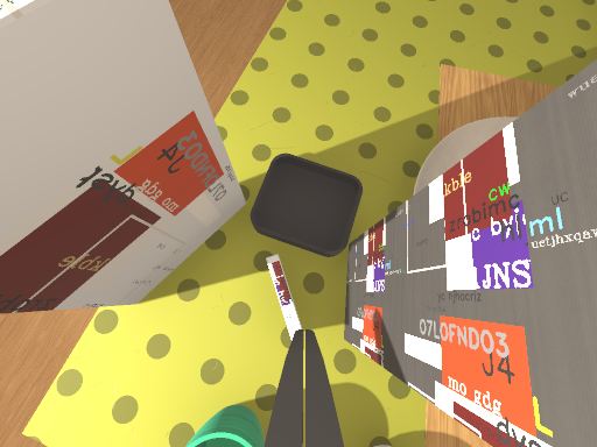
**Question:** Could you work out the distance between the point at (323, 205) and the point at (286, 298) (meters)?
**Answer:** Roughly 0.097 metres.

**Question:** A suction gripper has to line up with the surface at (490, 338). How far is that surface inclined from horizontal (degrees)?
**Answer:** Roughly 90°.

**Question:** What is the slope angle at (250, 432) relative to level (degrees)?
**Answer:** Roughly 86°.

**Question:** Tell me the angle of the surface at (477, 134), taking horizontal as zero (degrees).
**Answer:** Roughly 44°.

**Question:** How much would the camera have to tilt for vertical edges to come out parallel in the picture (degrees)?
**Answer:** Roughly 75°.

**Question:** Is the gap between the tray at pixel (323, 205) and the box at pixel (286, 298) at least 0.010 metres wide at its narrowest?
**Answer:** Yes.

